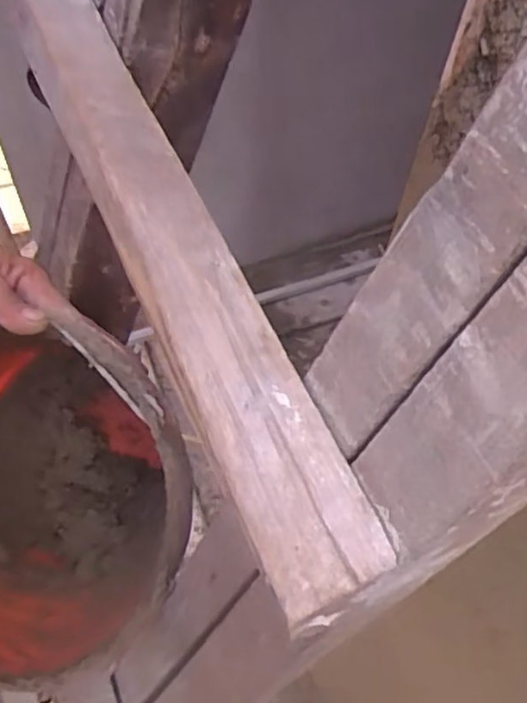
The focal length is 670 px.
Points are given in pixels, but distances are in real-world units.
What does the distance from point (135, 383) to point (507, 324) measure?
0.285 m

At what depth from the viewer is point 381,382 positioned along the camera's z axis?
232 millimetres

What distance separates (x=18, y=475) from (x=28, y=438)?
0.113ft

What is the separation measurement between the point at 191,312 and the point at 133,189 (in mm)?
68

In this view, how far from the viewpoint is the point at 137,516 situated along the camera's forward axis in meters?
0.565

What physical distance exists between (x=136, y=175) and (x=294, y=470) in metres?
0.155

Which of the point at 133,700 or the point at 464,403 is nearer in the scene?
the point at 464,403

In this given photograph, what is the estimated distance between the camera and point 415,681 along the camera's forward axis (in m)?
2.069

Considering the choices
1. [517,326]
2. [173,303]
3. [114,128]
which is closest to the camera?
[517,326]

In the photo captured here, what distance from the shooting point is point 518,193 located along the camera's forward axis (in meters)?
0.176

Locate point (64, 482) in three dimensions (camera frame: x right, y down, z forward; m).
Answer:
(-0.169, 0.111, 0.574)

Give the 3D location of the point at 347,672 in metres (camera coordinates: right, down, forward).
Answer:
(0.264, 1.008, 2.155)

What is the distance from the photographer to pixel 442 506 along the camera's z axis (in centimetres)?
21.6

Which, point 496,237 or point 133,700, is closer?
point 496,237

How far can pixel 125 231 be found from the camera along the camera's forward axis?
299 millimetres

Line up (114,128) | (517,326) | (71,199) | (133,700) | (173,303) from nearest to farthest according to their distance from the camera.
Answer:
(517,326), (173,303), (114,128), (71,199), (133,700)

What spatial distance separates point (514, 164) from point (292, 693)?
88.71 inches

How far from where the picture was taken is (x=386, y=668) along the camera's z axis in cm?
211.9

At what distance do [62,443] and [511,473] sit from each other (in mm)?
443

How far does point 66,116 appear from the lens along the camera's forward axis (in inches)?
13.21

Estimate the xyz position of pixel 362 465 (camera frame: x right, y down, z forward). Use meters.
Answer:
(0.036, 0.041, 0.246)

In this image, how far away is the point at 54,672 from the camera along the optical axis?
0.449 m

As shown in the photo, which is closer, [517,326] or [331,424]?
[517,326]
